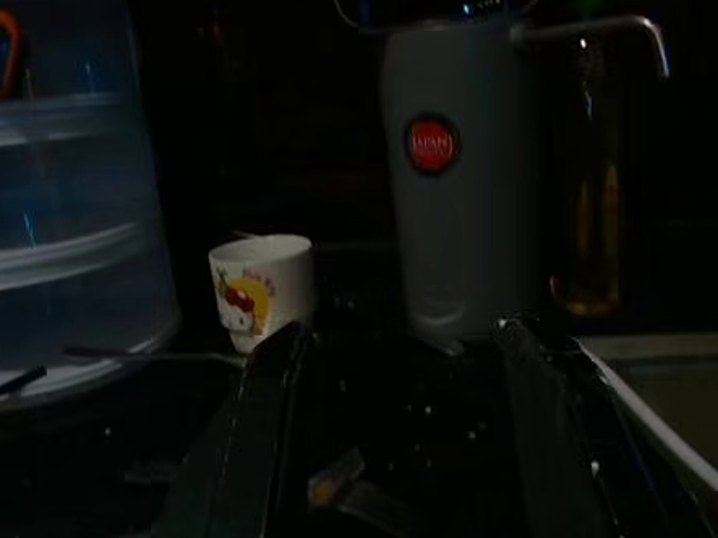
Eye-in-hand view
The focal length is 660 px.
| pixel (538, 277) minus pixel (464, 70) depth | 84 millimetres. |
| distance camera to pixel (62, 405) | 490 millimetres. |
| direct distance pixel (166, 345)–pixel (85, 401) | 86 millimetres. |
